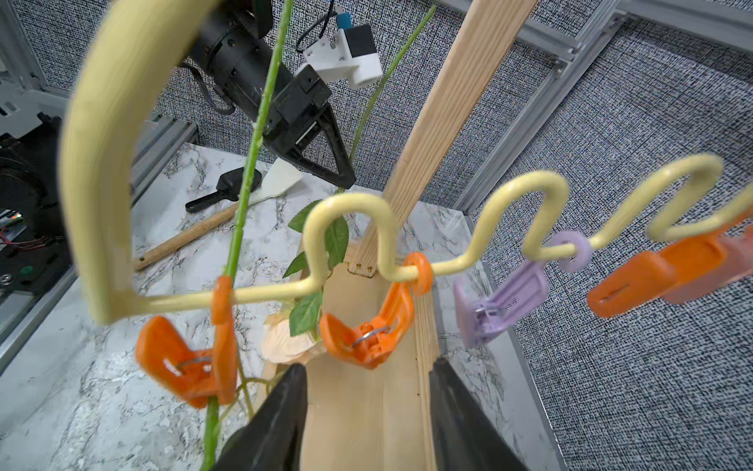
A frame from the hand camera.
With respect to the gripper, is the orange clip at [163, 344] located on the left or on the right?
left
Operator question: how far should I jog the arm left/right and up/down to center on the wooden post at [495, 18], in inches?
right by 4 in and up by 5 in
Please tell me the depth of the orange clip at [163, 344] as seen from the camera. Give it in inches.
~3 in
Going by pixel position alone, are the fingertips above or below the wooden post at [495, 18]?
below
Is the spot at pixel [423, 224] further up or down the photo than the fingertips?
up
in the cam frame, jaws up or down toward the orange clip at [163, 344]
up
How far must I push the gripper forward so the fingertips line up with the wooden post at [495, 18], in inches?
~9 in
